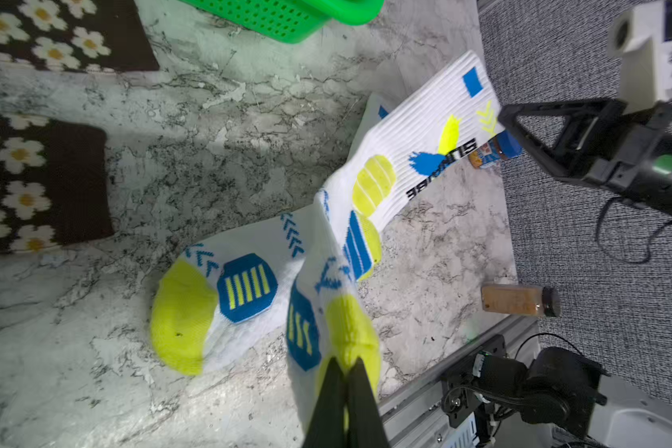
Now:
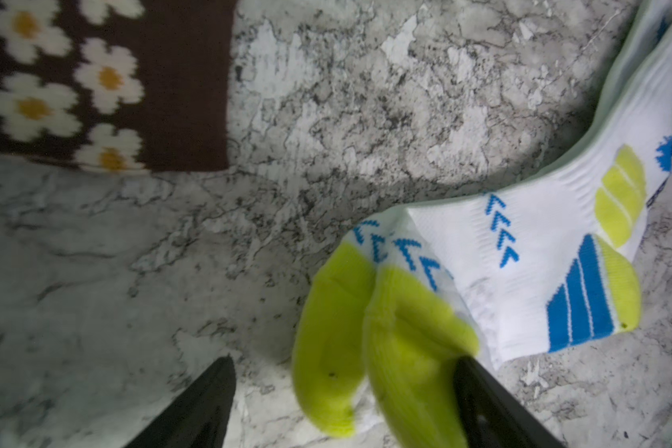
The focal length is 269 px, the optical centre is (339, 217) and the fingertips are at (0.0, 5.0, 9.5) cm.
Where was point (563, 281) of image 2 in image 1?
[344, 242]
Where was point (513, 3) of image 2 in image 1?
[287, 108]
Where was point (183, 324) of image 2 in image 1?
[96, 333]
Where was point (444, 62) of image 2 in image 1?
[249, 148]
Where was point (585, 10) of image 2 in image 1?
[335, 103]
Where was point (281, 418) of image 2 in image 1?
[178, 379]
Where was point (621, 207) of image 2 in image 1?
[366, 194]
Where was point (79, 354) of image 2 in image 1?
[22, 368]
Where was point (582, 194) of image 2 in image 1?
[344, 191]
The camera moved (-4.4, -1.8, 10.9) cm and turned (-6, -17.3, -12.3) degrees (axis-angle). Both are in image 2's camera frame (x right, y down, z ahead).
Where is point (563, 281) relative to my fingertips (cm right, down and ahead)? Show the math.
Match in image 1: (344, 242)
Lens distortion: small
With the camera's turn undone = (344, 242) rotated by (6, 17.3, 12.3) degrees = (425, 224)
Disparity in x = 425 − 563 = -138 px
Pixels from centre = 425 − 339 = 86 px
Depth = (focal length × move right − pixels from centre × move ahead) ÷ disparity = (269 × (-4.4) − 86 × 10.9) ÷ (-138) = (-1183.6 − 937.4) ÷ (-138) = -2121 ÷ (-138) = 15.4 cm
Right of the camera ≈ 12.8 cm
Down from the camera ≈ 3.4 cm
From the fingertips = (right, down, depth) − fingertips = (12.8, 3.4, 15.4) − (0.0, 5.0, 9.5) = (12.8, -1.6, 5.9) cm
Between the fingers? no
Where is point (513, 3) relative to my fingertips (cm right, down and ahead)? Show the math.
Match in image 1: (287, 108)
Lens distortion: small
With the camera's turn undone = (287, 108) rotated by (6, 17.3, 12.3) degrees = (397, 73)
Disparity in x = 397 − 513 = -116 px
Pixels from centre = 397 − 339 = 58 px
Depth = (focal length × move right − pixels from centre × move ahead) ÷ disparity = (269 × (-4.4) − 58 × 10.9) ÷ (-116) = (-1183.6 − 632.2) ÷ (-116) = -1815.8 ÷ (-116) = 15.7 cm
Right of the camera ≈ 10.2 cm
Down from the camera ≈ -11.8 cm
From the fingertips = (right, down, depth) − fingertips = (10.2, -11.8, 15.7) − (0.0, 5.0, 9.5) = (10.2, -16.8, 6.2) cm
Between the fingers? no
